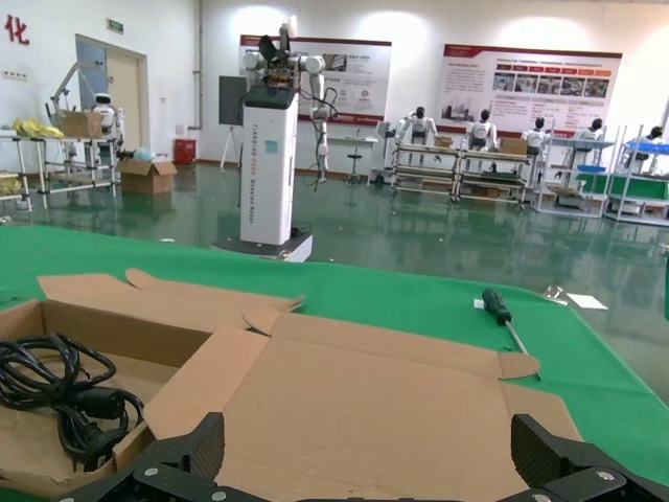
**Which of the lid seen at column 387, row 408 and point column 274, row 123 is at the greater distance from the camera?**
point column 274, row 123

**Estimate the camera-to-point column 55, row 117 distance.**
5.04m

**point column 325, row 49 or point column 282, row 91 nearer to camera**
point column 282, row 91

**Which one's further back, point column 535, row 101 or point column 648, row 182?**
point column 535, row 101

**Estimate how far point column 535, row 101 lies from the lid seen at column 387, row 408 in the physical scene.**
6.73m

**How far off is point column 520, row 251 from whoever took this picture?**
3.91m

